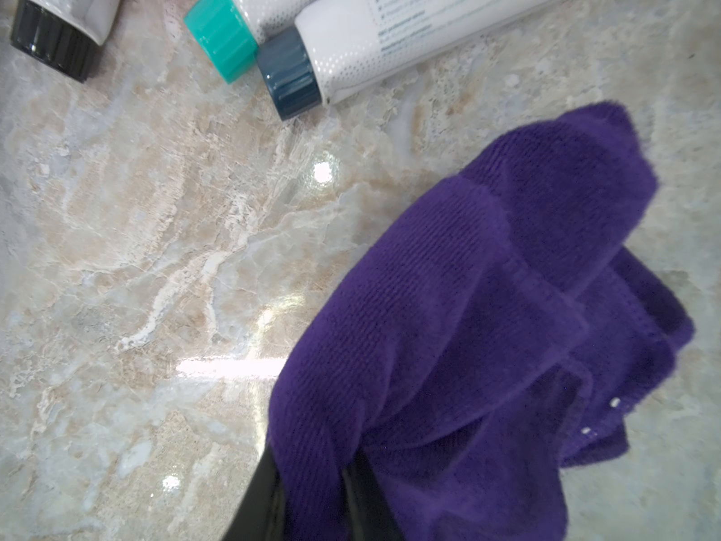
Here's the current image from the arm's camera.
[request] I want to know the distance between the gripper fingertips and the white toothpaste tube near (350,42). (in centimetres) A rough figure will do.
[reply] 13 centimetres away.
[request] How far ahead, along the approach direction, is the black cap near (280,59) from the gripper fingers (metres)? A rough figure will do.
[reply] Roughly 0.07 metres ahead of the tips.
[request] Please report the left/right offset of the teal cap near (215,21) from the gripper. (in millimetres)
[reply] 43 millimetres left, more or less.
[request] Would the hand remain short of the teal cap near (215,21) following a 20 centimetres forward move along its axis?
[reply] No
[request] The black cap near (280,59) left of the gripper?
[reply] Yes
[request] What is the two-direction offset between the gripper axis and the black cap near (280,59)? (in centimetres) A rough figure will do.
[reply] Move 2 centimetres left and 10 centimetres up.
